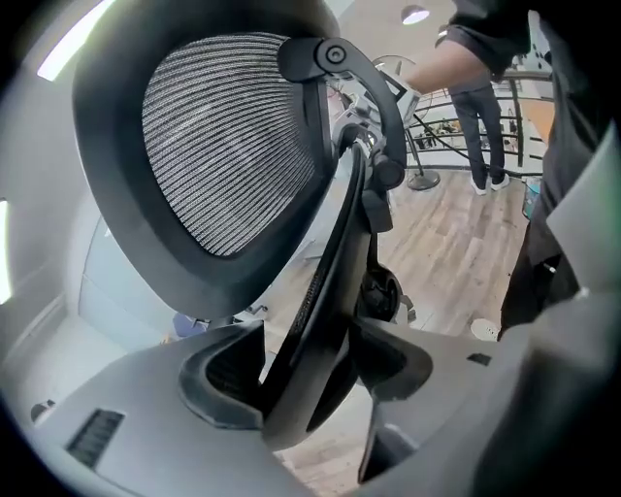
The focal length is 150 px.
Depth of the surface at [285, 305] from the viewer?
Answer:
1.606 m.
Does the surface at [416, 288] lie beyond 2 m of the camera? Yes or no?
Answer:
No.
What distance separates the surface at [421, 289] from the camera?
Answer:
That's 0.806 m.
Which one is farther, camera-wise: the surface at [261, 316] or the surface at [444, 210]?
Answer:
My answer is the surface at [261, 316].
Need depth of the surface at [435, 211] from the camera.
Answer:
1.055 m, roughly.
